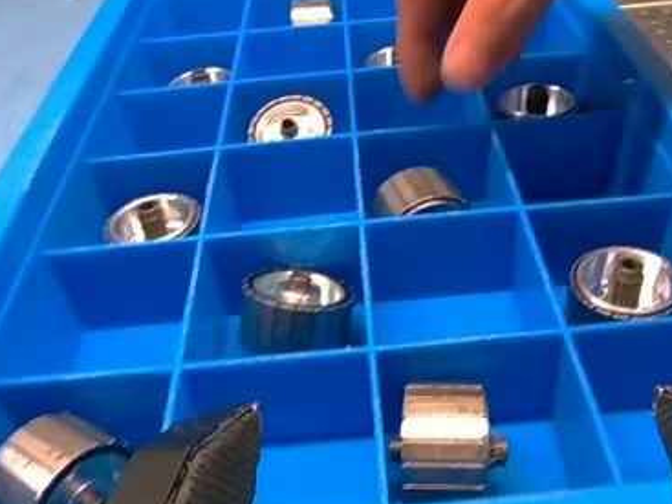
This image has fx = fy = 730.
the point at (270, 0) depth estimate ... 15.4 inches
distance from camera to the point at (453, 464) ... 6.6 inches
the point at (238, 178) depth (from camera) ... 11.0 inches
